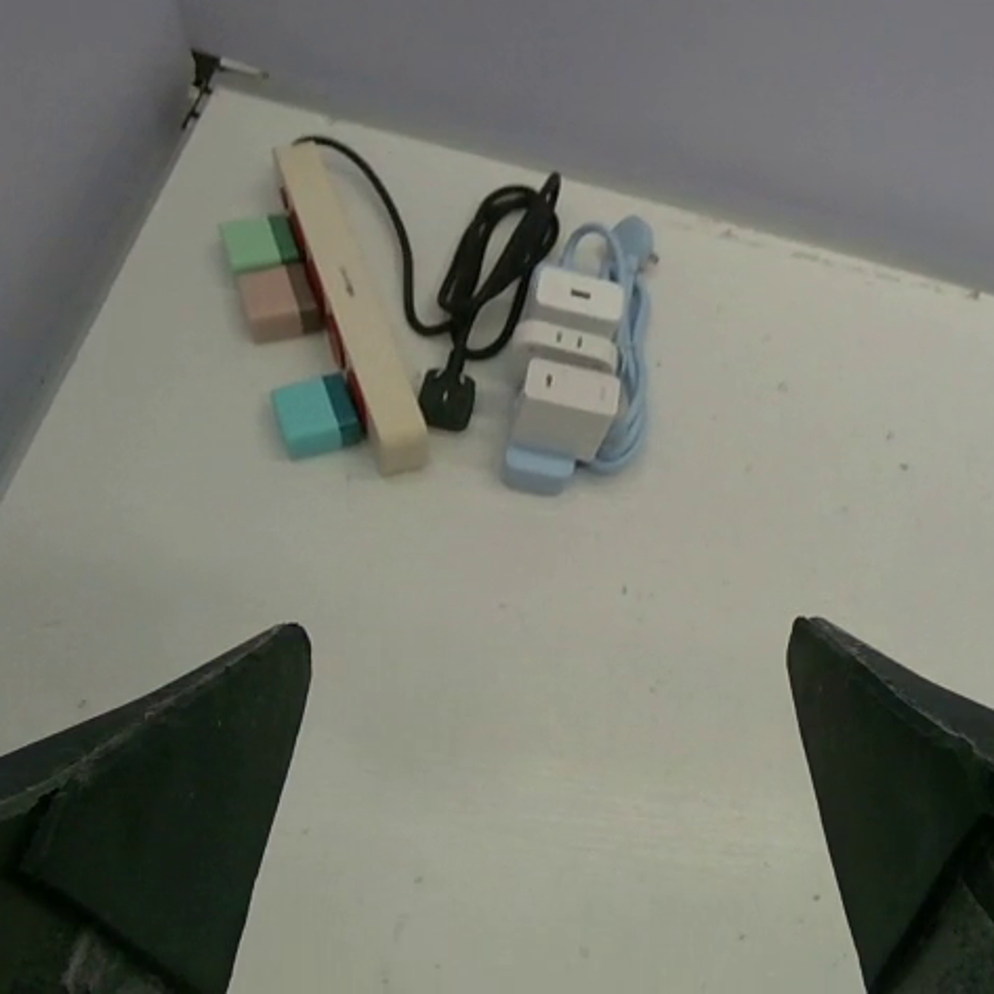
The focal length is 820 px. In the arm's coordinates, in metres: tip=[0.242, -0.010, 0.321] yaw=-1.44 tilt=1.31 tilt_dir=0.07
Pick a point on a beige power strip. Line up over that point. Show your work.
Beige power strip: pixel (356, 316)
Spot straight below the gripper: (440, 811)
Error right in the image ≈ -0.076 m
Error up in the image ≈ 0.280 m
Image right, in the arm's axes = (cos(yaw), sin(yaw)) = (cos(-1.44), sin(-1.44)) = (0.130, -0.991)
Image up, in the arm's axes = (-sin(yaw), cos(yaw)) = (0.991, 0.130)
Move = error right × image right + error up × image up = -0.076 × (0.130, -0.991) + 0.280 × (0.991, 0.130) = (0.268, 0.112) m
Target = tip + move = (0.242, -0.010) + (0.268, 0.112) = (0.510, 0.102) m
Distance to move = √(0.268² + 0.112²) = 0.290 m
Already lined up (within 0.02 m)? 0.290 ≥ 0.02, so no
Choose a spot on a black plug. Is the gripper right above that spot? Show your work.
Black plug: pixel (448, 394)
Spot straight below the gripper: (440, 811)
Error right in the image ≈ -0.015 m
Error up in the image ≈ 0.247 m
Image right, in the arm's axes = (cos(yaw), sin(yaw)) = (cos(-1.44), sin(-1.44)) = (0.130, -0.991)
Image up, in the arm's axes = (-sin(yaw), cos(yaw)) = (0.991, 0.130)
Move = error right × image right + error up × image up = -0.015 × (0.130, -0.991) + 0.247 × (0.991, 0.130) = (0.243, 0.047) m
Target = tip + move = (0.242, -0.010) + (0.243, 0.047) = (0.485, 0.037) m
Distance to move = √(0.243² + 0.047²) = 0.248 m
Lined up (within 0.02 m)? 0.248 ≥ 0.02, so no
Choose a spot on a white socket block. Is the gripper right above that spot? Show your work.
White socket block: pixel (566, 404)
Spot straight below the gripper: (440, 811)
Error right in the image ≈ 0.050 m
Error up in the image ≈ 0.211 m
Image right, in the arm's axes = (cos(yaw), sin(yaw)) = (cos(-1.44), sin(-1.44)) = (0.130, -0.991)
Image up, in the arm's axes = (-sin(yaw), cos(yaw)) = (0.991, 0.130)
Move = error right × image right + error up × image up = 0.050 × (0.130, -0.991) + 0.211 × (0.991, 0.130) = (0.216, -0.022) m
Target = tip + move = (0.242, -0.010) + (0.216, -0.022) = (0.458, -0.032) m
Distance to move = √(0.216² + (-0.022)²) = 0.217 m
Lined up (within 0.02 m)? 0.217 ≥ 0.02, so no
